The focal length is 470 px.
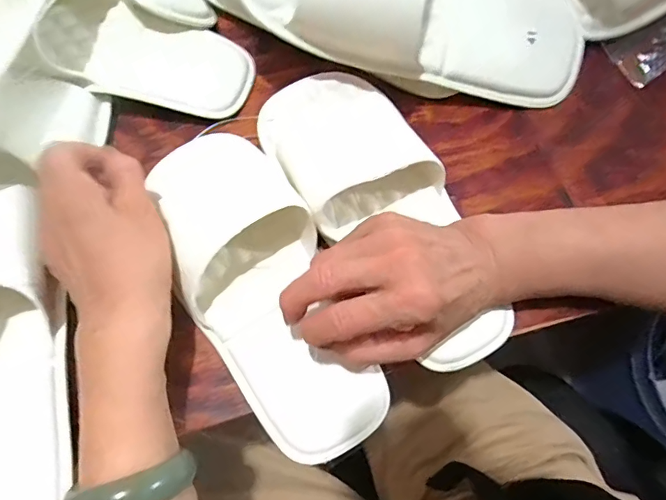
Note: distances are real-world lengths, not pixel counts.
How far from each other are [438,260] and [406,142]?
0.12 m

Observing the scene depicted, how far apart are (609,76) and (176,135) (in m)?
0.34

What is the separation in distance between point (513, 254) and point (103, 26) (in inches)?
13.82

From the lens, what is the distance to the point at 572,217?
0.29 meters

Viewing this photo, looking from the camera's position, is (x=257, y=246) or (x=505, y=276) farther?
(x=257, y=246)

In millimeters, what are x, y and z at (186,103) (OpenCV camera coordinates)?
(-114, -114, 367)

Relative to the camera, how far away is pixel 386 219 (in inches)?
10.55

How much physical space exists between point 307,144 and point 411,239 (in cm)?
13.5

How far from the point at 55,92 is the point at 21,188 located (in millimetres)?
76

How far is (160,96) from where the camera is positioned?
36.5 centimetres

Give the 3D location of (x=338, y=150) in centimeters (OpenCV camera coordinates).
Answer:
(0.4, -7.3, 34.6)

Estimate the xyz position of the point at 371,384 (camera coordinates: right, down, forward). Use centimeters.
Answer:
(2.4, 8.3, 29.3)

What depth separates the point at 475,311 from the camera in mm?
276

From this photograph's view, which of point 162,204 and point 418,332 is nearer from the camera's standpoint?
point 418,332

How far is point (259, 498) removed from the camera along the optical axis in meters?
0.43

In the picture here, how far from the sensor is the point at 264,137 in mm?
352

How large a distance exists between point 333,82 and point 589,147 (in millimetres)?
197

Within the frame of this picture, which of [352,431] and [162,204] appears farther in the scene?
[162,204]

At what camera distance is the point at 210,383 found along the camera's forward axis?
30.1 cm

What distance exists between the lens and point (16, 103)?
12.35 inches

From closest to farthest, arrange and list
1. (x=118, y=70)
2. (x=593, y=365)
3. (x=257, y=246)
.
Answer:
(x=257, y=246), (x=118, y=70), (x=593, y=365)

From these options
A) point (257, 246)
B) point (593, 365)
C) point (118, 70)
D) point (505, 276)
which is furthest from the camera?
point (593, 365)

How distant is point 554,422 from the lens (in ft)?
1.50
